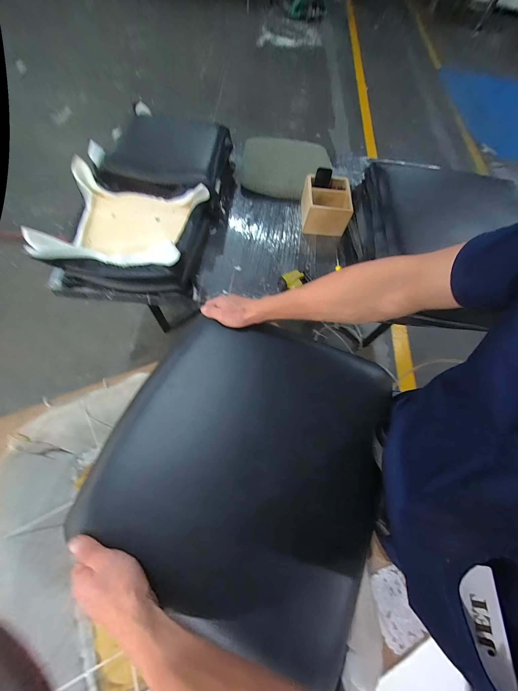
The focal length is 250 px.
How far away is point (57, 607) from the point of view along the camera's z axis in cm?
37.7

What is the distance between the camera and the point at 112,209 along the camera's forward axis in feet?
3.266

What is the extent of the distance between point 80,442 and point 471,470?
1.880ft

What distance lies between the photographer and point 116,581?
0.937ft

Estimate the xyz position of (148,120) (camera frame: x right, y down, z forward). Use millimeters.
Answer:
(-528, -1074, 1199)

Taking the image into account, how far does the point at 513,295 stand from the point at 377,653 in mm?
504

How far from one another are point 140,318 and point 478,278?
1823 millimetres

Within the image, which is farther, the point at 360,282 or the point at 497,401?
the point at 360,282

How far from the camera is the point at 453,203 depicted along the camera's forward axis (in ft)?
3.757

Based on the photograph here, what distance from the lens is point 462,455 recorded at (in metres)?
0.214

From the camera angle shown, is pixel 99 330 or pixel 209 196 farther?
pixel 99 330

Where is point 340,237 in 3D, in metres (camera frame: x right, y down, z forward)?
(0.373, -0.493, 1.142)

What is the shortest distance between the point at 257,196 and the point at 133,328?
114.7cm

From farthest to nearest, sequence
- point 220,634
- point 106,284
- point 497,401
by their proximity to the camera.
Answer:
point 106,284 → point 220,634 → point 497,401

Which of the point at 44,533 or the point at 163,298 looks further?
the point at 163,298

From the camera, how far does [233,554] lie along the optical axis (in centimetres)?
32.5

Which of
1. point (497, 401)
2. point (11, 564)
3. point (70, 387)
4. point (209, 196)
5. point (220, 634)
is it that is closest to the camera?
point (497, 401)

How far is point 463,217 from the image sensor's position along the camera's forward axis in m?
1.173

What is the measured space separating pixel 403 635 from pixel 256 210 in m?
1.365

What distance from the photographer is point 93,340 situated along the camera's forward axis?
162.2cm

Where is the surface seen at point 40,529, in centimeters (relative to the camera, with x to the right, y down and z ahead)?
(-34.9, 29.3, 40.1)

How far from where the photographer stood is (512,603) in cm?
15.2

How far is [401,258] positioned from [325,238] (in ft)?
3.048
